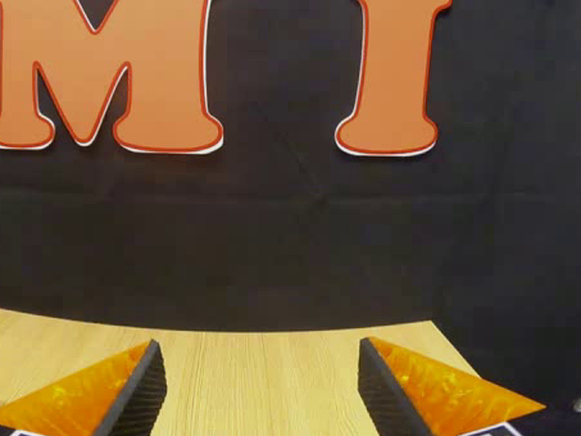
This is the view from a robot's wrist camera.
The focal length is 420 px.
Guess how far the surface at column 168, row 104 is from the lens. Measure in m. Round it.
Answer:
0.51 meters from the camera.
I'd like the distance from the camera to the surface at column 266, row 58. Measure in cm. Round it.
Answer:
Estimated at 51 centimeters.
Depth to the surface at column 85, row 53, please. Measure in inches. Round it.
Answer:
Depth: 18 inches.
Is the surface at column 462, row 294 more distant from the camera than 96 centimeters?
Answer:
no
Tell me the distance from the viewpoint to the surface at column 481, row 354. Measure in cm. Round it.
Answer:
Around 78 centimeters.
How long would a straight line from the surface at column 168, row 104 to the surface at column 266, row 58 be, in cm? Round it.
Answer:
Roughly 15 centimeters.
